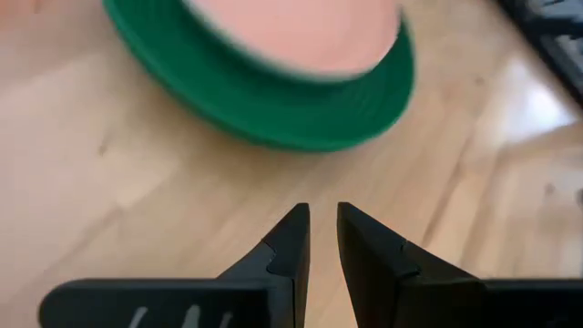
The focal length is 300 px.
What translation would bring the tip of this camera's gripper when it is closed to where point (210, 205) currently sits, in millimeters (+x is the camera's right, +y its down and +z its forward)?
(-62, 5, 76)

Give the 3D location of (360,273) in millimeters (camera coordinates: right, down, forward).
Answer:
(17, 28, 77)

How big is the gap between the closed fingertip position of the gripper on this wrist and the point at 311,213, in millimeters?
108

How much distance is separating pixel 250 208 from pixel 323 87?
11.0 cm

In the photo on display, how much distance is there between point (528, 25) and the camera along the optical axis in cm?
50.1

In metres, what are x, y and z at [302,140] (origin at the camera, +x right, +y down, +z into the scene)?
(0.006, -0.016, 0.184)

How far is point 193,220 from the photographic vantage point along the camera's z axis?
178mm

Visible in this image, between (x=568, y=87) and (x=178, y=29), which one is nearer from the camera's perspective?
(x=178, y=29)

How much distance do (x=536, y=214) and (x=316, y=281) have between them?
0.325 metres

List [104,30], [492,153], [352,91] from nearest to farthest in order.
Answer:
[104,30] < [352,91] < [492,153]

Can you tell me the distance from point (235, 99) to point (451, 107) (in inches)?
10.67

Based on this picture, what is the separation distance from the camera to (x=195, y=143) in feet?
0.631

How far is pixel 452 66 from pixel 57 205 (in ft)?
1.369

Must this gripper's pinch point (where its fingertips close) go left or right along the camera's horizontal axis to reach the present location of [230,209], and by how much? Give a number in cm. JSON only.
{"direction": "left", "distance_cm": 5.1}

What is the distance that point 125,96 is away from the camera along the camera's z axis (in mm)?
181

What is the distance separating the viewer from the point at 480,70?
40.2cm

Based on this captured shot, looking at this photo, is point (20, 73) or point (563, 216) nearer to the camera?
point (20, 73)

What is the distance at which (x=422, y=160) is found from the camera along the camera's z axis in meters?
0.290

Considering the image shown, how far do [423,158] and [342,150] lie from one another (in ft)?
0.321

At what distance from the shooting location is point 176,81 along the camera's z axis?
0.158m

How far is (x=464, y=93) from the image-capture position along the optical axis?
0.365m

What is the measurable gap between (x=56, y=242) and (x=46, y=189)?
0.091 feet

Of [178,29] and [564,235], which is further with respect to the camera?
[564,235]

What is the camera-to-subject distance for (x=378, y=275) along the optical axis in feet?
0.212

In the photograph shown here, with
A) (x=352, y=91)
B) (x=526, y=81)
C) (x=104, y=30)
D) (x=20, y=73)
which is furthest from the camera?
(x=526, y=81)

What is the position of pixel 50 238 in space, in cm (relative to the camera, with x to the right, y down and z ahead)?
(-12.1, 3.5, 14.5)

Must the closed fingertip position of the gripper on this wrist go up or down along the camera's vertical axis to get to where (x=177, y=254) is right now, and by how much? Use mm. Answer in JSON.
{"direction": "down", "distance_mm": 31}
